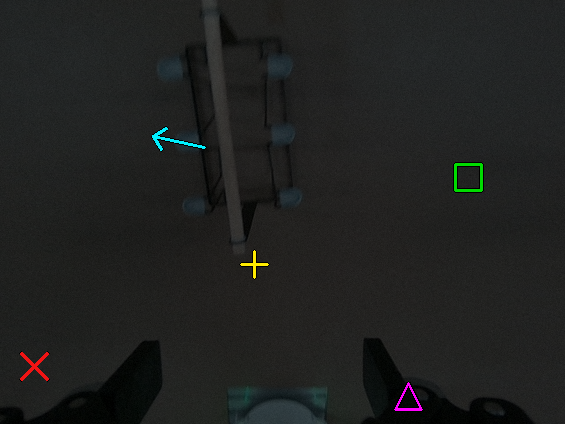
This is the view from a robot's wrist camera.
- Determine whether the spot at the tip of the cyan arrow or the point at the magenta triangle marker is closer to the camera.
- the point at the magenta triangle marker
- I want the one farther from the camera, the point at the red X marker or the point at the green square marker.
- the point at the red X marker
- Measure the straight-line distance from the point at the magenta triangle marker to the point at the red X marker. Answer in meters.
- 0.757 m
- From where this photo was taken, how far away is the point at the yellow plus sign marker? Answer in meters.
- 0.568 m
